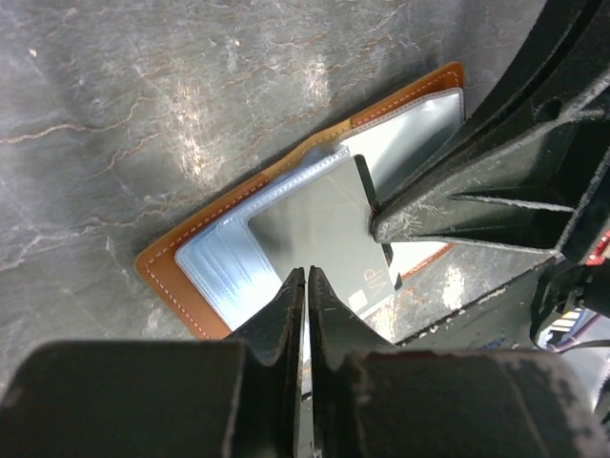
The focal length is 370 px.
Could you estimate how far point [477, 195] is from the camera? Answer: Around 6.1 inches
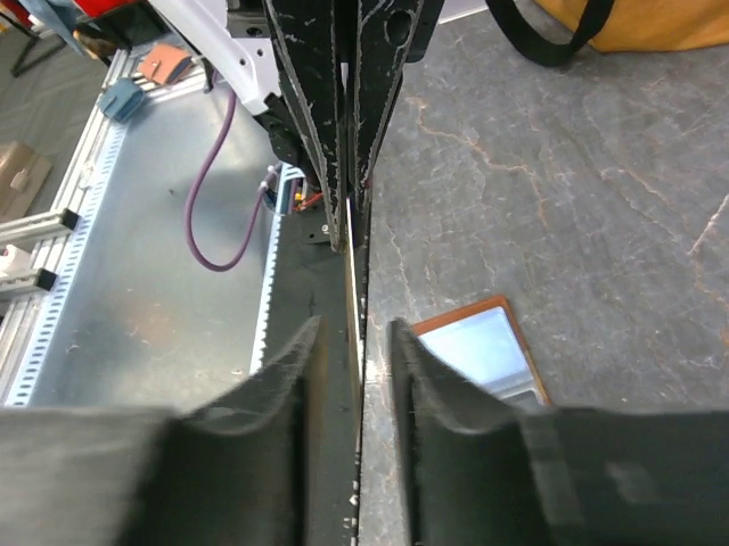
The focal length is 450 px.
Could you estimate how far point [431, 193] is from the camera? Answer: Around 19.6 inches
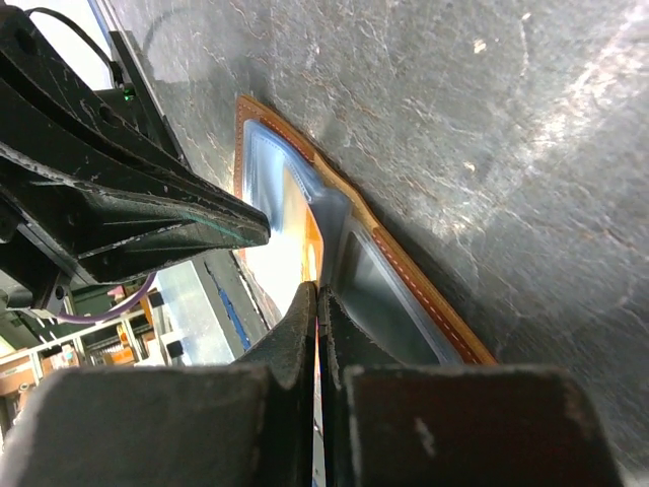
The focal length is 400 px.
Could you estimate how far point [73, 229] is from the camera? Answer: Around 6.2 inches
